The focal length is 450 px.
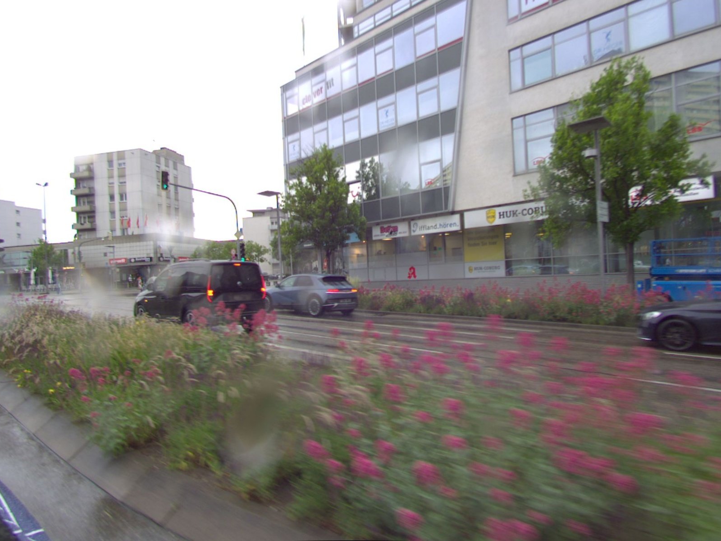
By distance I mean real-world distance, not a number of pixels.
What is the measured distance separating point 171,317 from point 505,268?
21.5 m

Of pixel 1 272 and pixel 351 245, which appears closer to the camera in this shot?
pixel 351 245

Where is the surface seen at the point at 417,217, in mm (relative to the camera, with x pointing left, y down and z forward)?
(-3702, -3310, 29192)

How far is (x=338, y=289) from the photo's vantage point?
16.1m

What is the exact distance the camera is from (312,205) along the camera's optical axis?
86.2 ft

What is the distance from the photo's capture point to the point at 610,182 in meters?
16.8

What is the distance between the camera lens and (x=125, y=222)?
257 feet

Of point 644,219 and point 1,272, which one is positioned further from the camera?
point 1,272

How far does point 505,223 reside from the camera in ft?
85.7

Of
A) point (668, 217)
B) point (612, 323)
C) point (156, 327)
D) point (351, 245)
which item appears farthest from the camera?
point (351, 245)

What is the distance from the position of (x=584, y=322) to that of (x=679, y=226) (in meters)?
11.4

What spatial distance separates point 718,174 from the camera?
19.3 meters

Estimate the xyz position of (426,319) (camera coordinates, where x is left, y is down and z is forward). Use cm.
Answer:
(-238, 172, 1639)

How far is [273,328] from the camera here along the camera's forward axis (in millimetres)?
11900

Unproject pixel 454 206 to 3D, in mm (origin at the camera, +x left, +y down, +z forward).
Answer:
(-5409, -3576, 26017)

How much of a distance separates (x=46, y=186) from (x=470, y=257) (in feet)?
172

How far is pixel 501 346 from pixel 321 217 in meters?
20.4

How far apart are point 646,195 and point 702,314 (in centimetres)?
995

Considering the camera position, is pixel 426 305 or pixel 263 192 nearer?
pixel 426 305

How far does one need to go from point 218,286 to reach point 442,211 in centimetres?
1849

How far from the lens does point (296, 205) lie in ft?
96.9

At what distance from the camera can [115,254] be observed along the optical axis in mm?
69404

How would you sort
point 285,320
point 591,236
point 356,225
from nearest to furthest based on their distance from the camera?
1. point 285,320
2. point 591,236
3. point 356,225
